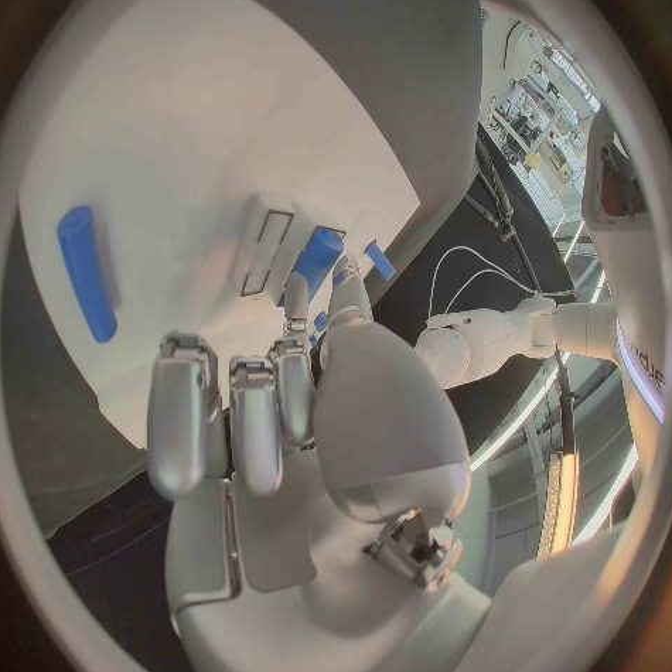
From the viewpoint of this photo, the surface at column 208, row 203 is 6.8 centimetres away.
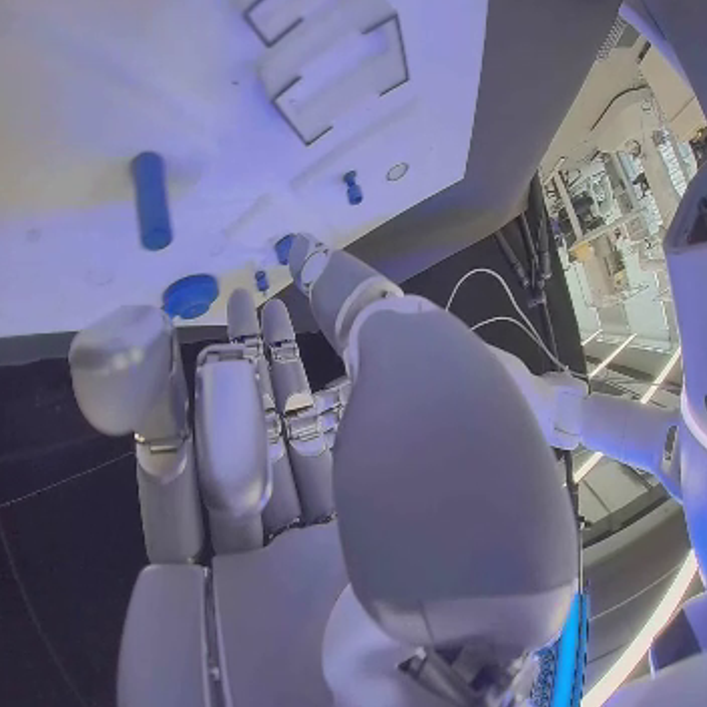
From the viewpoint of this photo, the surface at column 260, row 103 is 11.7 centimetres away.
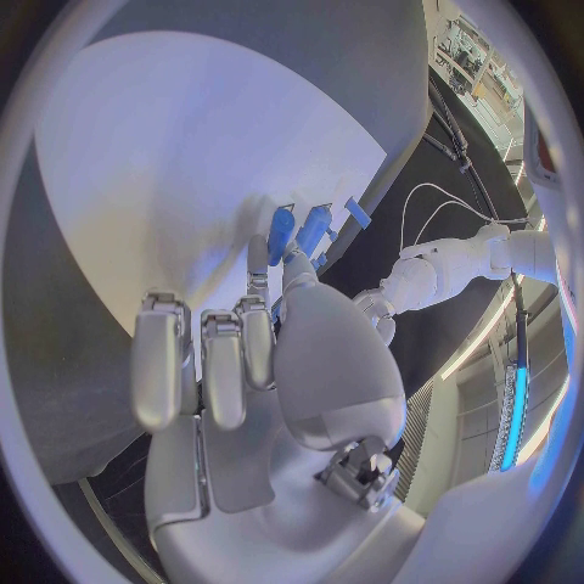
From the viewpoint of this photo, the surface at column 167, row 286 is 8.9 centimetres away.
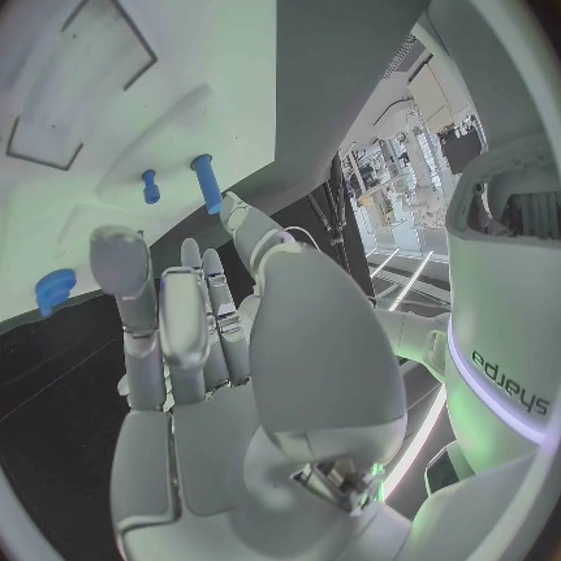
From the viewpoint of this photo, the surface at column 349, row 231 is 133.0 centimetres away.
